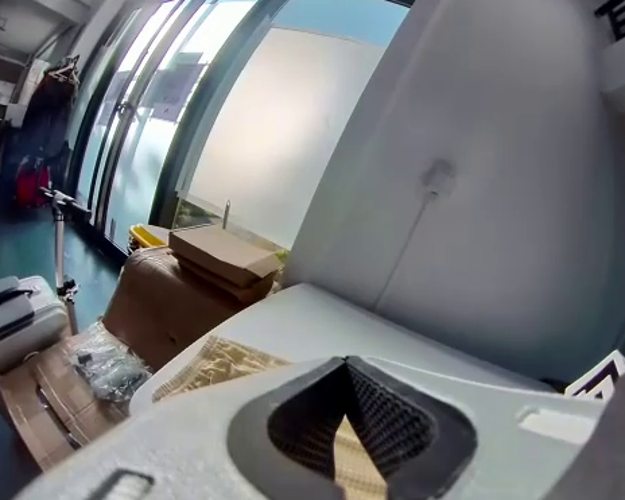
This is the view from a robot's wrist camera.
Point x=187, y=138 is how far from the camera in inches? 41.2 inches
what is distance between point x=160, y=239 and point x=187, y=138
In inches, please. 30.9 inches
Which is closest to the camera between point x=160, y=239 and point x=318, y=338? Point x=318, y=338
